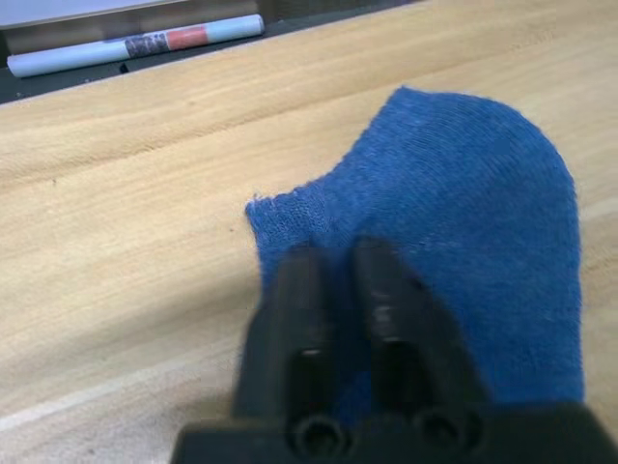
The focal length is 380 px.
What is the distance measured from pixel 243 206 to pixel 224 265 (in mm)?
21

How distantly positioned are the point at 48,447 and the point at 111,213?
67 mm

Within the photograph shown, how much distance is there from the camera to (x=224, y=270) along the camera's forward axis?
0.12m

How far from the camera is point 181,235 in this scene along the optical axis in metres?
0.12

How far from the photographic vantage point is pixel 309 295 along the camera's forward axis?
7.6 centimetres

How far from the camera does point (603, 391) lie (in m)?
0.10

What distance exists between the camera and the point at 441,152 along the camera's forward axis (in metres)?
0.12

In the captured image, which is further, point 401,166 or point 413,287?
point 401,166

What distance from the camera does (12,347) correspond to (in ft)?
0.34

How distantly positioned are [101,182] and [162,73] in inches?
2.01

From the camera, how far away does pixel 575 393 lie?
3.83 inches

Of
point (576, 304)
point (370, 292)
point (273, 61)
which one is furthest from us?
point (273, 61)

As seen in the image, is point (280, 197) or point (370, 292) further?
point (280, 197)

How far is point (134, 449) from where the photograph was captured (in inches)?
3.77

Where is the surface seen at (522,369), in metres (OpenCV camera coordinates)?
(0.054, 0.037, 0.097)

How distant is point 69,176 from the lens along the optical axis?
12.7cm

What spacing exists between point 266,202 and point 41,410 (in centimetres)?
8.3

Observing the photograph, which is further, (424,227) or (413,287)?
(424,227)

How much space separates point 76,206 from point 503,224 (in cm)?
13.3

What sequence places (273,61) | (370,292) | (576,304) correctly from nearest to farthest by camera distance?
1. (370,292)
2. (576,304)
3. (273,61)

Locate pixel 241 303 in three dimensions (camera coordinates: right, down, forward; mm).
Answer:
(-21, 22, 112)

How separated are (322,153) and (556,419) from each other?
10.3 cm

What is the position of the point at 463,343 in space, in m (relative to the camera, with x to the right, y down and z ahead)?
(0.027, 0.020, 0.067)
